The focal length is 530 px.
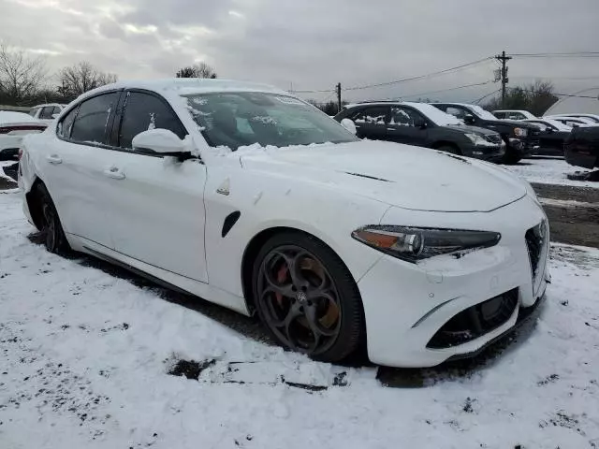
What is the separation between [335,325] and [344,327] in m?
0.12

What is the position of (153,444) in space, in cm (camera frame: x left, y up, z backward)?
(59, -89, -212)

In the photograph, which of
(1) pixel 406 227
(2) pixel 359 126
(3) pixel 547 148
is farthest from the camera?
(3) pixel 547 148

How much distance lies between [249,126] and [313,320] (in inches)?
56.2

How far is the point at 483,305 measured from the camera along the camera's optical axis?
2426 millimetres

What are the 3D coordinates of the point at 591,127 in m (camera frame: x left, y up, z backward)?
(-5.25, 1.74, -9.48)

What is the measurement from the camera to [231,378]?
2584 mm

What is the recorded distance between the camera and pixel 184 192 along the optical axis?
3.10 metres

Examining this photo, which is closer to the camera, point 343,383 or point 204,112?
point 343,383

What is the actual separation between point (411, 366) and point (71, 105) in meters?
3.75

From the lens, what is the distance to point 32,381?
261 centimetres

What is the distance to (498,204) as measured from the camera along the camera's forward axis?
8.60 ft

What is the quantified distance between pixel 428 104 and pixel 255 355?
32.3ft

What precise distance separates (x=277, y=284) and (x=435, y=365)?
88cm

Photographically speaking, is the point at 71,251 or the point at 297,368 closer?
the point at 297,368

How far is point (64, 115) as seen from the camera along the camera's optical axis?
4.70 meters

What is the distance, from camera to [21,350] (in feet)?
9.58

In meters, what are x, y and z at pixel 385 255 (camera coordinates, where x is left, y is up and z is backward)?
(-0.37, -0.14, -2.29)

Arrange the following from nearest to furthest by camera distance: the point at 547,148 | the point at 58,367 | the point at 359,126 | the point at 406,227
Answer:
the point at 406,227 → the point at 58,367 → the point at 359,126 → the point at 547,148

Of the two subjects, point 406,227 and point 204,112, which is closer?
point 406,227

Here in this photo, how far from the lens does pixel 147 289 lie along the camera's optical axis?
12.3 ft

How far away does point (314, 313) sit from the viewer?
2637mm

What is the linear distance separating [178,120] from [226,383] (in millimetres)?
1711
